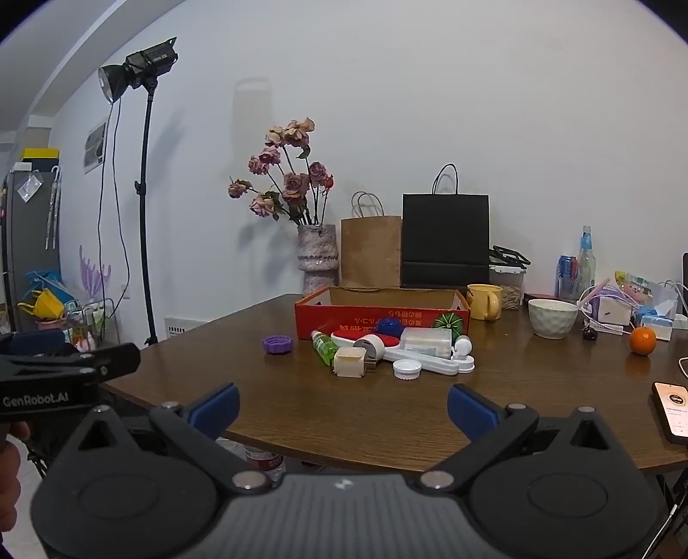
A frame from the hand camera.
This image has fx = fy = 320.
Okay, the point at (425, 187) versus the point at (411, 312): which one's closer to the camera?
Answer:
point at (411, 312)
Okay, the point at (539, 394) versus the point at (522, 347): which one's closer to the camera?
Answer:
point at (539, 394)
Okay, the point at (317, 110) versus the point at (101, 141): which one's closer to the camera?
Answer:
point at (317, 110)
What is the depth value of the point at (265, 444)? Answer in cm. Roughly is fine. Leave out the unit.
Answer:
30
